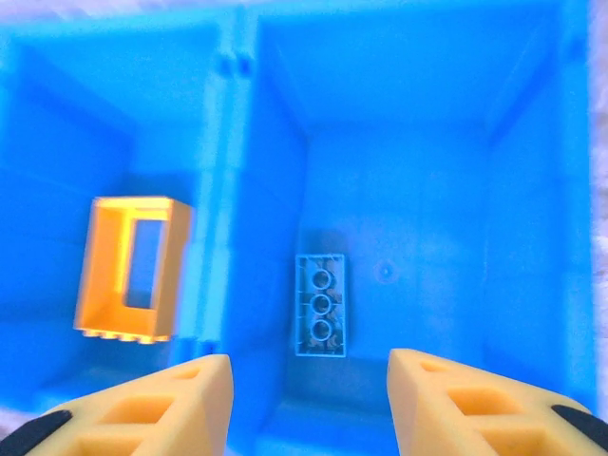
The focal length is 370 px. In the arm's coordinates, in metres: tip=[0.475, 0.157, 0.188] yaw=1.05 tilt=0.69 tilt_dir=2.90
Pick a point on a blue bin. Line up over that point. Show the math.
Blue bin: pixel (408, 137)
Spot straight below the gripper: (363, 332)
Error right in the image ~ 0.039 m
Error up in the image ~ 0.133 m
Image right, in the arm's axes = (cos(yaw), sin(yaw)) = (cos(1.05), sin(1.05)) = (0.498, 0.867)
Image up, in the arm's axes = (-sin(yaw), cos(yaw)) = (-0.867, 0.498)
Move = error right * image right + error up * image up = 0.039 * (0.498, 0.867) + 0.133 * (-0.867, 0.498) = (-0.096, 0.100) m
New position = tip + move = (0.475, 0.157) + (-0.096, 0.100) = (0.379, 0.257) m
Length of the move = sqrt((-0.096)**2 + 0.100**2) = 0.139 m
Lined up already (within 0.02 m)? 0.139 >= 0.02, so no
